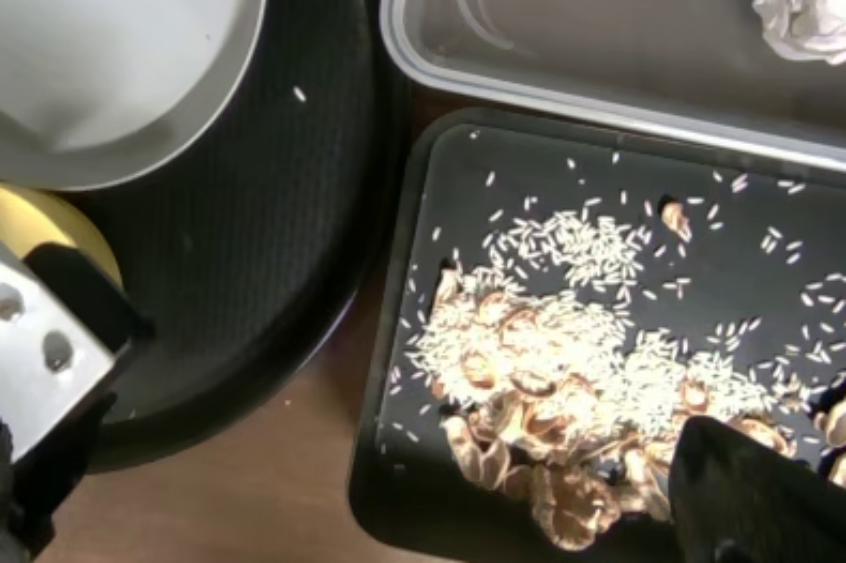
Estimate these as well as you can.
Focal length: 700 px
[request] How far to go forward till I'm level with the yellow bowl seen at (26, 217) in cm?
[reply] 18.7 centimetres
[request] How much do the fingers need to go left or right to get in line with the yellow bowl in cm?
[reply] 13.1 centimetres left
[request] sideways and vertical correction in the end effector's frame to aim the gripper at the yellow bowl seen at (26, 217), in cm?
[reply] 13.1 centimetres left, 5.8 centimetres down
